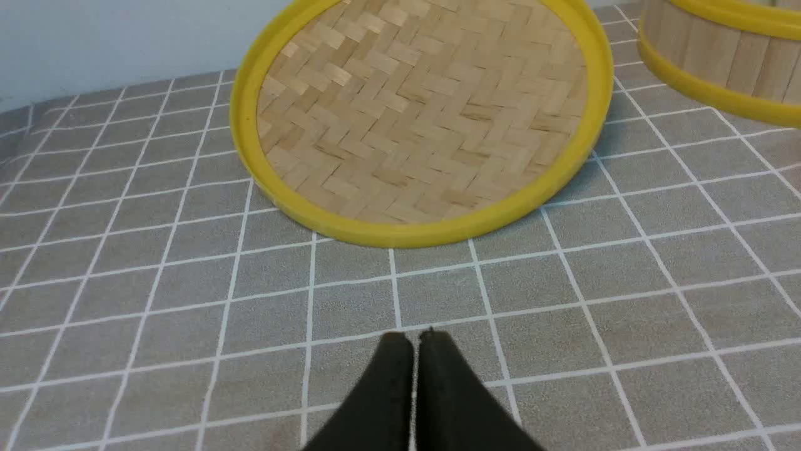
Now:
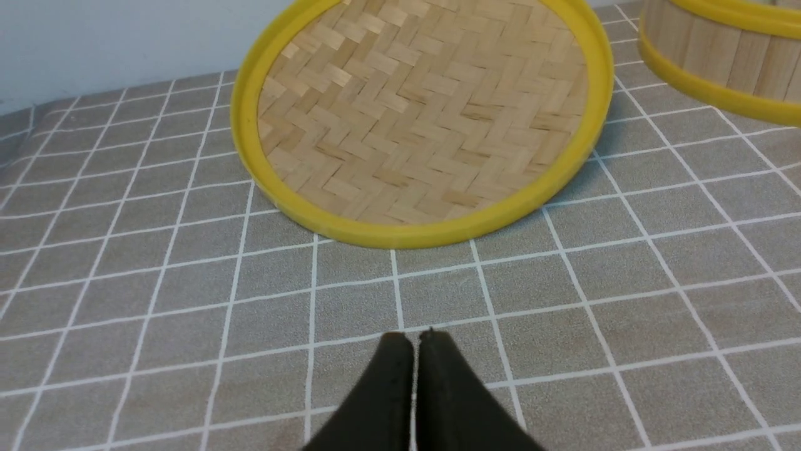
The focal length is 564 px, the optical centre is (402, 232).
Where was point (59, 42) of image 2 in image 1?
[59, 40]
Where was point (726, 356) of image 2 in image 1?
[722, 356]
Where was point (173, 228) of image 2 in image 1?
[171, 226]
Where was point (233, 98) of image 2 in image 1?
[233, 97]
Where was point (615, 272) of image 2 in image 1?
[613, 272]
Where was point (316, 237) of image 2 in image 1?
[315, 235]
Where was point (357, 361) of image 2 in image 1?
[354, 359]
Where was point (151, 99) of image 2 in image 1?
[150, 98]
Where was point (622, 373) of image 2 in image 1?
[618, 373]
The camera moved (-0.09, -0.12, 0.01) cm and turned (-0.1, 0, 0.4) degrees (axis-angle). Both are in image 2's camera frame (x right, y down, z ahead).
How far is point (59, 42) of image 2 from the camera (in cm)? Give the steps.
In image 1: (59, 40)
Lens distortion: small
With the camera's turn undone = (59, 40) rotated by (0.1, 0, -0.4) degrees = (57, 41)
Shift in x = 57 - 59 = -2 px, too small to triangulate
Depth by eye ≈ 53.1 cm
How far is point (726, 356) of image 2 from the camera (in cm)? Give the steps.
In image 1: (722, 356)
Lens distortion: small
With the camera's turn undone = (722, 356) rotated by (0.1, 0, -0.4) degrees = (723, 353)
Shift in x = 723 - 726 = -3 px, too small to triangulate
Depth by eye ≈ 25.9 cm
